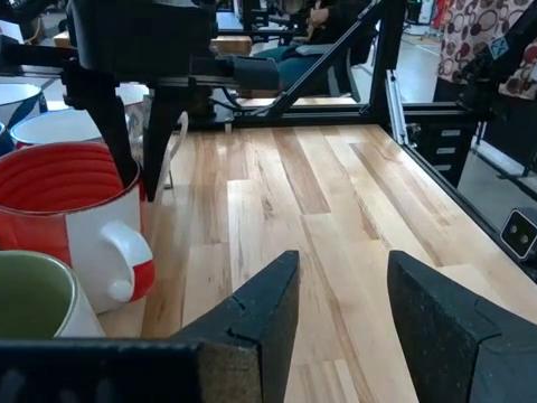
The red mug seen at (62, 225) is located 17 cm from the end effector's fingertips.
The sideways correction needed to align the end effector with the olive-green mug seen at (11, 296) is 17 cm left.
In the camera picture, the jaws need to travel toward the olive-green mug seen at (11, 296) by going down.
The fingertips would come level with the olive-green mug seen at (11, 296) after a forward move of 7 cm.
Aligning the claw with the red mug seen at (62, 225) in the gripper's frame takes 15 cm left and 2 cm down.
